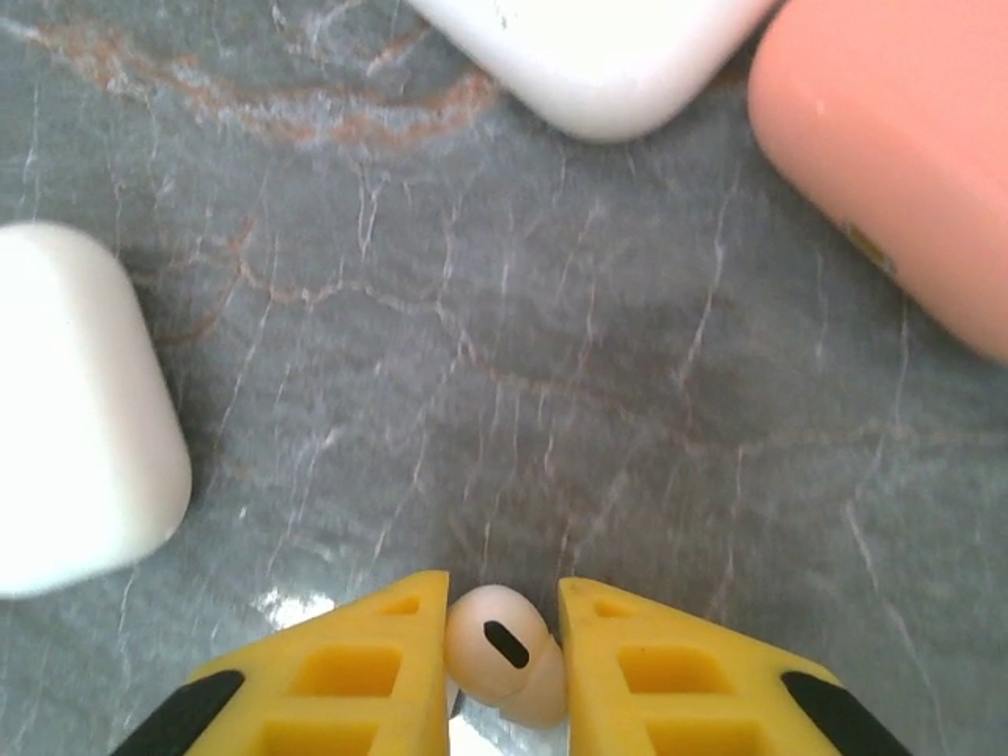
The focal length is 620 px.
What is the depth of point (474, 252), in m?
0.10
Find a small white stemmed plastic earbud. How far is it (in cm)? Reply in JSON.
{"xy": [501, 652], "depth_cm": 8.4}
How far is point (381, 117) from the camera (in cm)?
10.3
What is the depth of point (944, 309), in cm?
7.6
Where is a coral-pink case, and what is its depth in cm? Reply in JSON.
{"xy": [879, 95], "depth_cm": 7.1}
